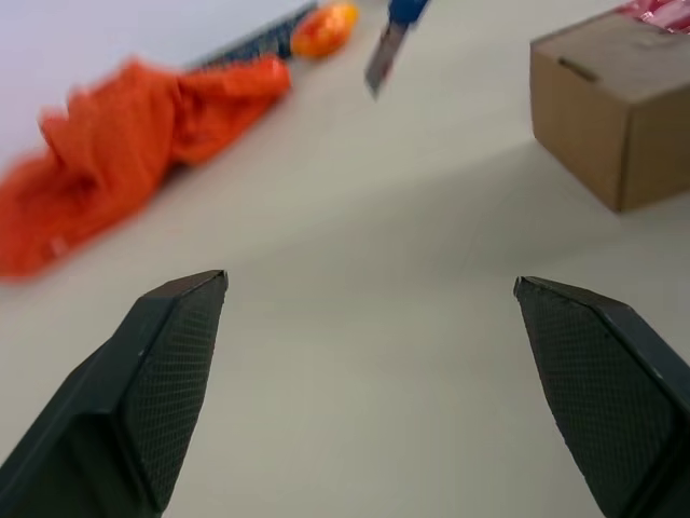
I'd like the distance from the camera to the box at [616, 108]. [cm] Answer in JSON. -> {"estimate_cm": 18.9}
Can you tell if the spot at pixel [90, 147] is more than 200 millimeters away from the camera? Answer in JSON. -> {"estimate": true}
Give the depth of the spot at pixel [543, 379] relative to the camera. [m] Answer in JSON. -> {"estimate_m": 0.092}
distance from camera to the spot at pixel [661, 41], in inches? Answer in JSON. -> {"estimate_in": 8.0}
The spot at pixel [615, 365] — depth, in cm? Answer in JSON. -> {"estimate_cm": 6.7}
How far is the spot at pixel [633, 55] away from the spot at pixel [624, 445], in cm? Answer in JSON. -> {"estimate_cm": 21.1}
